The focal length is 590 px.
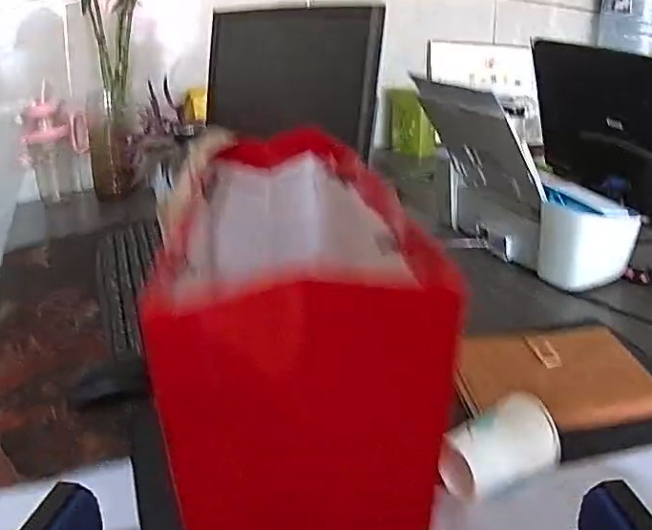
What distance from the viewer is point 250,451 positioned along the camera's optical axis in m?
0.190

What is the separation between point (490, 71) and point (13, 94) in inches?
52.32

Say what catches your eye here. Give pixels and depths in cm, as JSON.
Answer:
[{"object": "red paper bag", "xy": [302, 467], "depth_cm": 20.0}, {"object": "tan leather-look notebook", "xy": [556, 371], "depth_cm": 57.4}]

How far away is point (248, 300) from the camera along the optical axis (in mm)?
170

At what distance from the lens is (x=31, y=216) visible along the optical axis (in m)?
1.183

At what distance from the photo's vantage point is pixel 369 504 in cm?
21.3

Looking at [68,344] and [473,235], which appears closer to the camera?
[68,344]

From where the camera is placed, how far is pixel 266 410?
7.32 inches

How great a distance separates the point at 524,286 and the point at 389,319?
69.9cm

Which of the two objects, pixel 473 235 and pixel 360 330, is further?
pixel 473 235

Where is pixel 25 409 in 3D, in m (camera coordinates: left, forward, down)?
(0.328, 0.565, 0.150)

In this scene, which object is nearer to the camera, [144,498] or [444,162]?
[144,498]

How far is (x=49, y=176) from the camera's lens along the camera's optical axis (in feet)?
4.081

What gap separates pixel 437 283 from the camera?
179 mm

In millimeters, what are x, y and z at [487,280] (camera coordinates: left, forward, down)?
(-238, 846, 21)

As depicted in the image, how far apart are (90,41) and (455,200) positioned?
90.1cm

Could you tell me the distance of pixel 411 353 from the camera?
0.603ft

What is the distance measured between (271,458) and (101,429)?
0.410 meters
